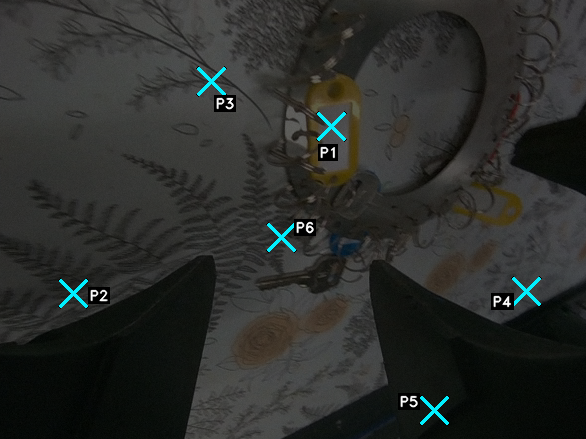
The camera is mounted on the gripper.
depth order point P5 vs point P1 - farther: Point P1
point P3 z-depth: 5.2 in
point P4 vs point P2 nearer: Point P2
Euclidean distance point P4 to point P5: 14.9 in
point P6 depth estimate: 7.2 in
